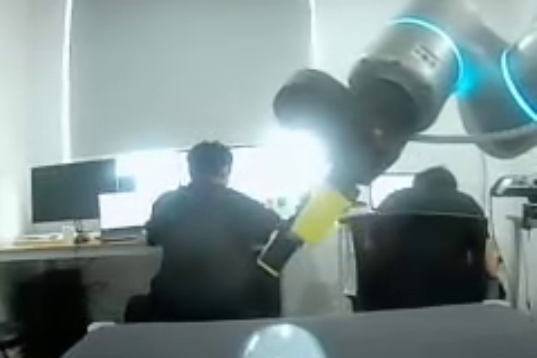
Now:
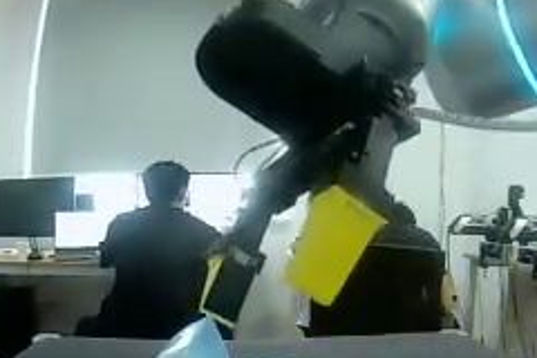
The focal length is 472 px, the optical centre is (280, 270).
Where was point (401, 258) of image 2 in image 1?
[444, 225]
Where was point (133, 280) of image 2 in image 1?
[180, 257]
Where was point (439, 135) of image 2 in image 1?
hidden
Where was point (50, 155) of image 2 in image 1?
[88, 137]
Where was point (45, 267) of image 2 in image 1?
[92, 249]
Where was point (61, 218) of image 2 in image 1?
[104, 199]
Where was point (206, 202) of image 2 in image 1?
[247, 175]
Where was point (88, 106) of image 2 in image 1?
[123, 88]
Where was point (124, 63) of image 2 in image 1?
[155, 43]
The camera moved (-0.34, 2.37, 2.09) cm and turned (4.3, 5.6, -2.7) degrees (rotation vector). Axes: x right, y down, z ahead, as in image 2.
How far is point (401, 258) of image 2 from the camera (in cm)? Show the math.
In image 1: (444, 225)
Lens distortion: too large to triangulate
Estimated depth ≈ 146.5 cm
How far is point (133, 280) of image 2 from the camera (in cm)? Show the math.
In image 1: (180, 257)
Lens distortion: too large to triangulate
Estimated depth ≈ 176.8 cm
